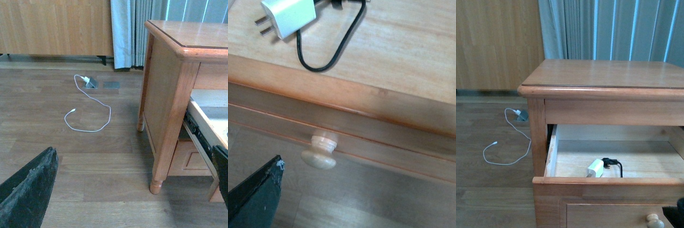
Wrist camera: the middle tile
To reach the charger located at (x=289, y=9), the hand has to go left.
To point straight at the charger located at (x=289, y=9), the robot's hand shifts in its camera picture up.
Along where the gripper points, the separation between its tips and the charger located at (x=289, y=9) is 5.9 inches.
